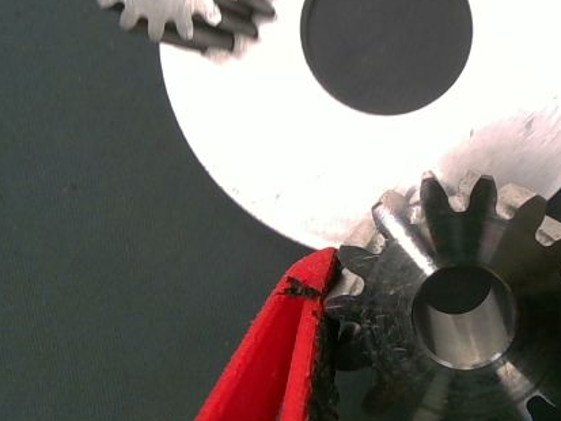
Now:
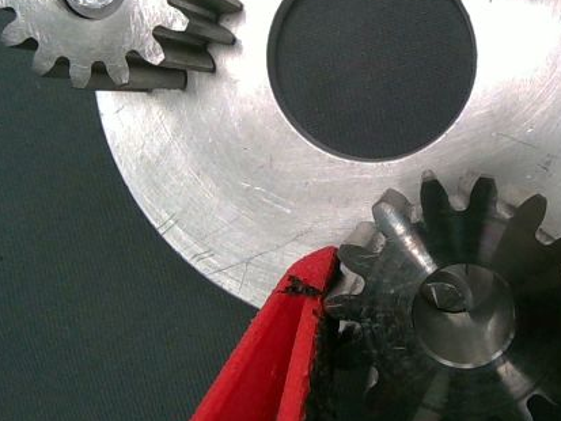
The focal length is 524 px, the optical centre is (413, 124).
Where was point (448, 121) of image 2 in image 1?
[448, 85]
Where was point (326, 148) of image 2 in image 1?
[347, 105]
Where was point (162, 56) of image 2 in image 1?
[220, 18]
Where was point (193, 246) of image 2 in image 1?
[233, 182]
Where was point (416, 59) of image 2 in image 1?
[423, 32]
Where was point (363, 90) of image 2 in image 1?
[378, 57]
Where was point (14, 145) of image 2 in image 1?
[91, 95]
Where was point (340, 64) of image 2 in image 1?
[359, 35]
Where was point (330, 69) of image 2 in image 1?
[351, 39]
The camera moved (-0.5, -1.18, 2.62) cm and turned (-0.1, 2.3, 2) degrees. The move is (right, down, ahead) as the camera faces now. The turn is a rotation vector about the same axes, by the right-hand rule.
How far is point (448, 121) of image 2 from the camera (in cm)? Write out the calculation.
Same point in image 1: (448, 85)
Lens distortion: small
With the camera's turn undone = (448, 85) rotated by (0.1, -2.3, -2) degrees = (426, 83)
Disparity in y = 83 - 121 = -38 px
Pixels from centre = 83 - 124 = -41 px
Depth = (focal length * move down - pixels from centre * move ahead) / disparity = (524 * (-1.18) - (-41) * 2.62) / (-38) = (-618.32 - (-107.42)) / (-38) = -510.9 / (-38) = 13.4 cm
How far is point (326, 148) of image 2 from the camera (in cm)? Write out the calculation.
Same point in image 1: (347, 105)
Lens distortion: small
With the camera's turn undone = (347, 105) rotated by (0.1, -2.3, -2) degrees = (325, 107)
Disparity in y = 107 - 148 = -41 px
Pixels from centre = 107 - 124 = -17 px
Depth = (focal length * move down - pixels from centre * move ahead) / disparity = (524 * (-1.18) - (-17) * 2.62) / (-41) = (-618.32 - (-44.54)) / (-41) = -573.78 / (-41) = 14.0 cm
